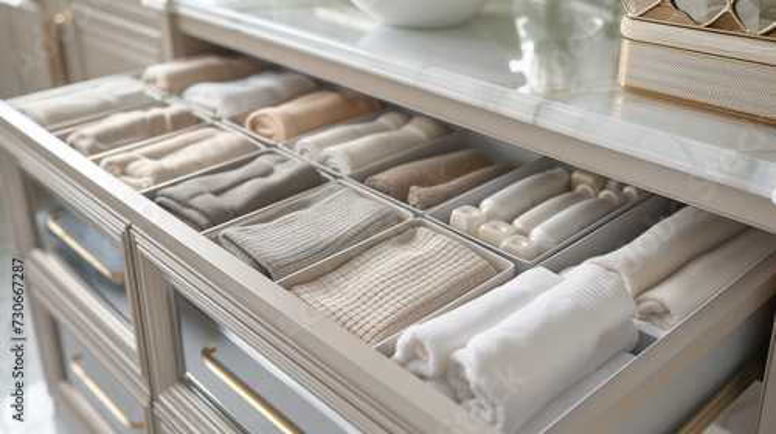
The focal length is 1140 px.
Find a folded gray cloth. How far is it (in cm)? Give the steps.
Pixel: (308, 230)
Edge pixels: (227, 250), (391, 210)
Span in the image = √((391 - 227)² + (250 - 210)²) = 169 px
Actual span ≈ 17.3 cm
Distance from the camera = focal length · actual span / span in the image = 1140 · 17.3 / 169 = 116.7 cm
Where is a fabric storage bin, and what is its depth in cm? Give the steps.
Pixel: (390, 234)
Edge pixels: (278, 281), (511, 265)
Span in the image = √((511 - 278)² + (281 - 265)²) = 234 px
Actual span ≈ 22.9 cm
Distance from the camera = focal length · actual span / span in the image = 1140 · 22.9 / 234 = 111.6 cm
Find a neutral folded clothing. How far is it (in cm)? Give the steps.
Pixel: (396, 282)
Edge pixels: (314, 307), (481, 258)
Span in the image = √((481 - 314)² + (307 - 258)²) = 174 px
Actual span ≈ 16.7 cm
Distance from the camera = focal length · actual span / span in the image = 1140 · 16.7 / 174 = 109.4 cm
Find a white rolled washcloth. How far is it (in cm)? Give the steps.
Pixel: (467, 323)
Edge pixels: (399, 363), (554, 273)
Span in the image = √((554 - 399)² + (363 - 273)²) = 179 px
Actual span ≈ 15.3 cm
Distance from the camera = focal length · actual span / span in the image = 1140 · 15.3 / 179 = 97.4 cm
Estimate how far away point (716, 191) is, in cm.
97.7
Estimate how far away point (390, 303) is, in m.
1.058
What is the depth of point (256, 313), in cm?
100.0
